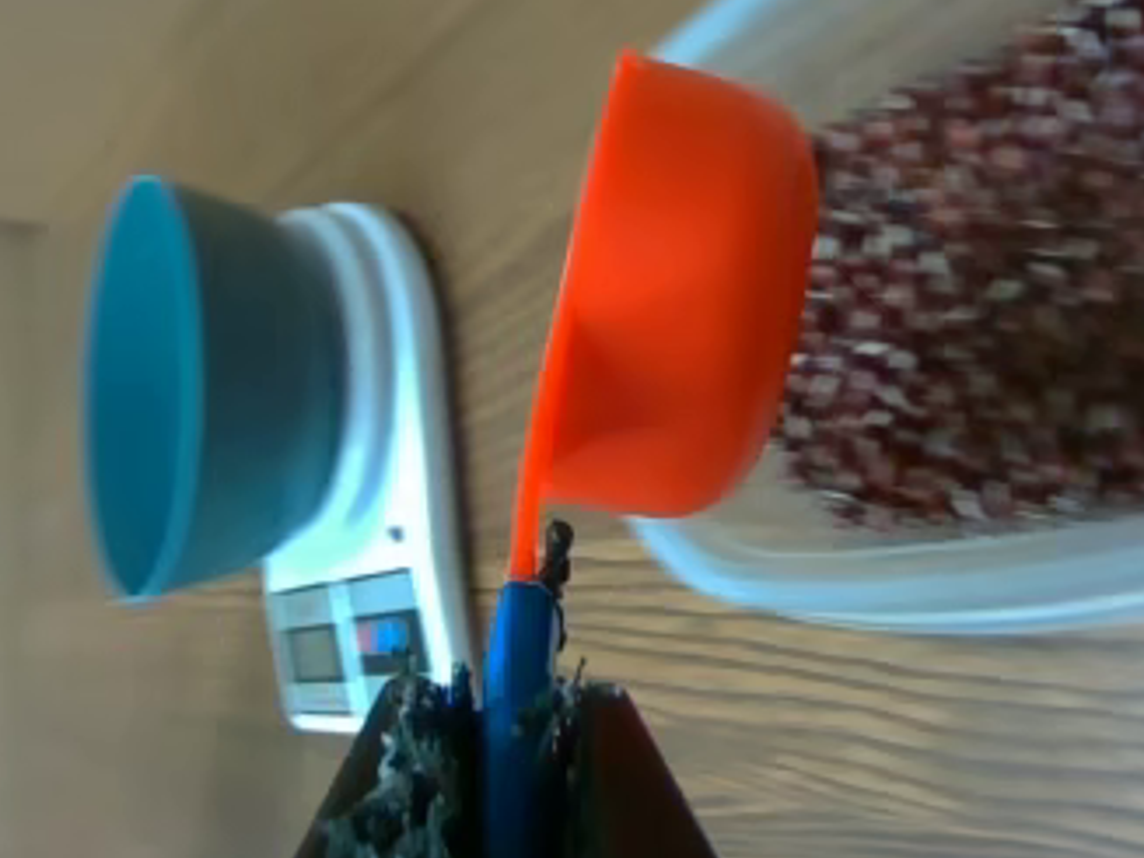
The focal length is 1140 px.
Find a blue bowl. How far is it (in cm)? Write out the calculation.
Pixel: (215, 323)
Edges: (213, 197), (213, 576)
Size in pixels = 576 - 197 = 379 px
Real size ≈ 13.8 cm
Depth = focal length * real size / size in pixels = 1140 * 13.8 / 379 = 41.5 cm
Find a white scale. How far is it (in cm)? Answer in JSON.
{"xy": [362, 576], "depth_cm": 45.0}
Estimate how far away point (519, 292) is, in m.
0.410
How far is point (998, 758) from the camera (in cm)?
24.4
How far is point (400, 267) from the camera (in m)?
0.442
